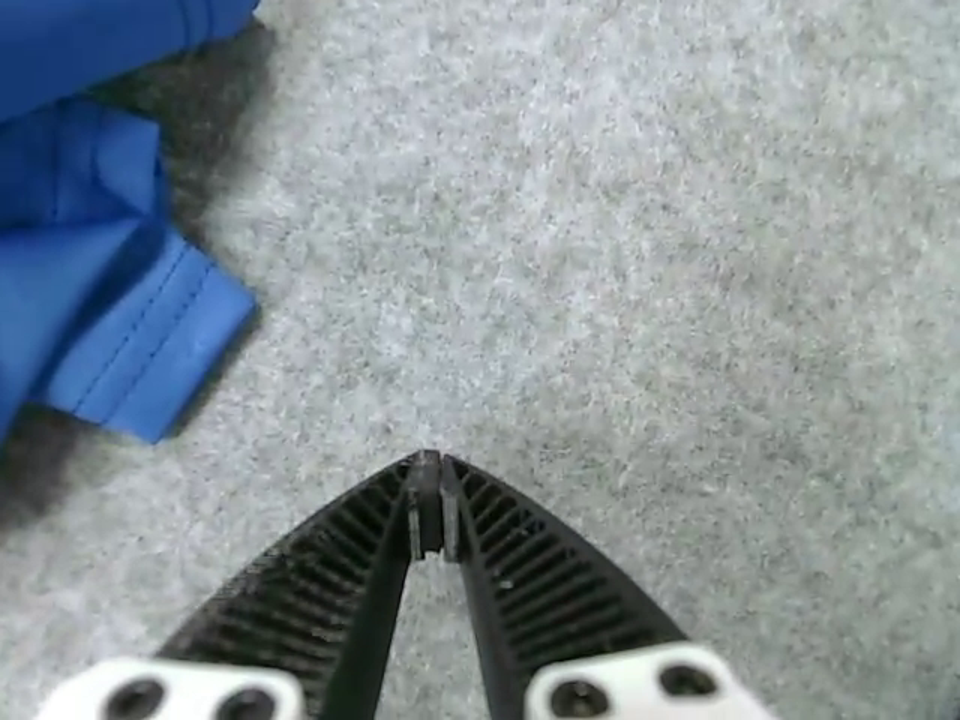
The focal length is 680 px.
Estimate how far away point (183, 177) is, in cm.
14.7
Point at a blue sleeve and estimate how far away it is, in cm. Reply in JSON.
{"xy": [117, 315], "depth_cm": 13.3}
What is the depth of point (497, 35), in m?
0.155
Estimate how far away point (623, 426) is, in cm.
15.3
